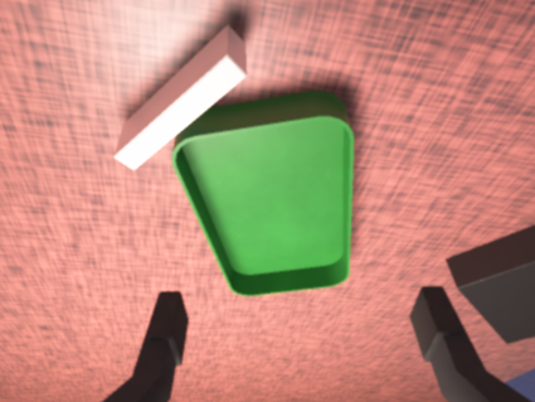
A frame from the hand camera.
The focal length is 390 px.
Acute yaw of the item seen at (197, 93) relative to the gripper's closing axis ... 39 deg
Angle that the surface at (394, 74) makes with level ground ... 0 deg
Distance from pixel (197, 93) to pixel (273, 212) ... 4.8 in
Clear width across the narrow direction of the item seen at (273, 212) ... 3.7 in
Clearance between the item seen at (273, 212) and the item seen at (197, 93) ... 0.3 in
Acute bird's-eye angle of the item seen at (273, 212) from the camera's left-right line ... 81 deg
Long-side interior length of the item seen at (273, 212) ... 6.6 in
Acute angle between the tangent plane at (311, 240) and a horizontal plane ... 0 deg
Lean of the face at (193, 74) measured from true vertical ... 0 deg
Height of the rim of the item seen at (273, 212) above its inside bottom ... 0.8 in
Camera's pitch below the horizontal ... 42 deg
